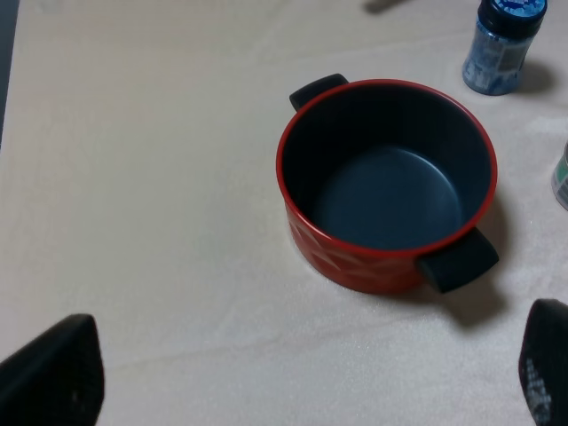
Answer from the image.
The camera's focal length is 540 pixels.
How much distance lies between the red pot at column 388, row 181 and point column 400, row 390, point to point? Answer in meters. 0.160 m
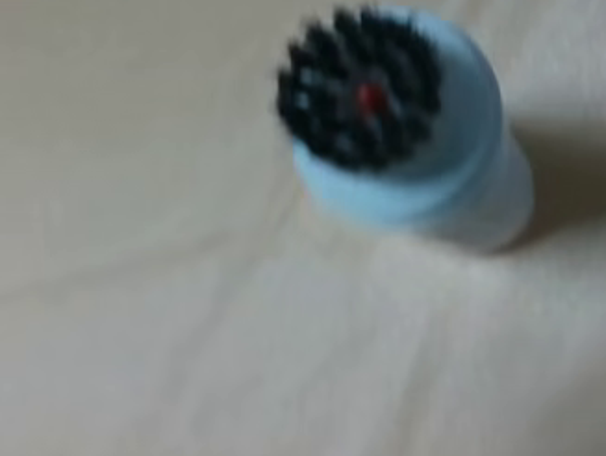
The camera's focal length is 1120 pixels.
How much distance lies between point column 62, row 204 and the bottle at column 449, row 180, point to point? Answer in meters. 0.173 m
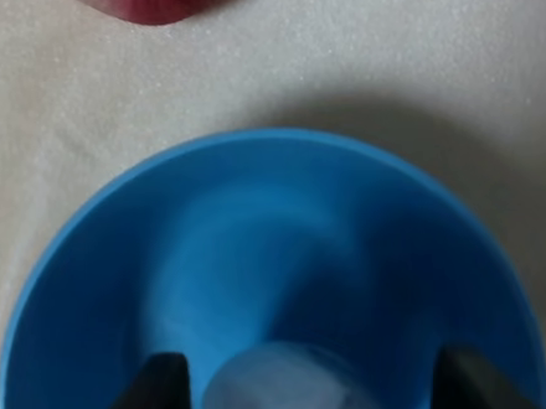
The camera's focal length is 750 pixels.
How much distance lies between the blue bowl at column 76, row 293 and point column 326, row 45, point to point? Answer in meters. 0.094 m
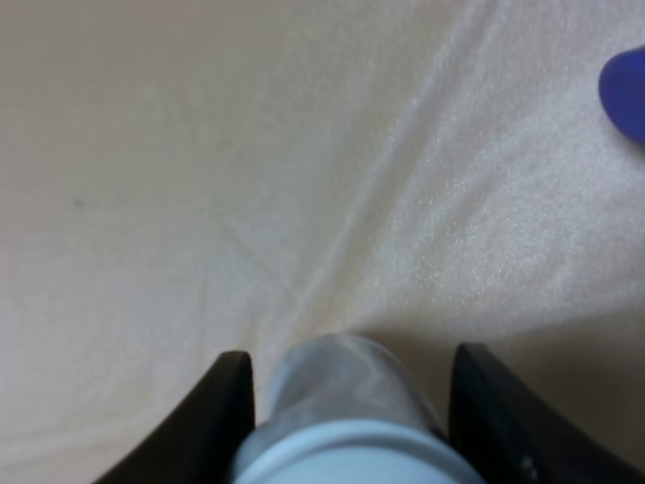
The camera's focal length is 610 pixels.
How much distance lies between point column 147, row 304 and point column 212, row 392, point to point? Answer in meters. 0.126 m
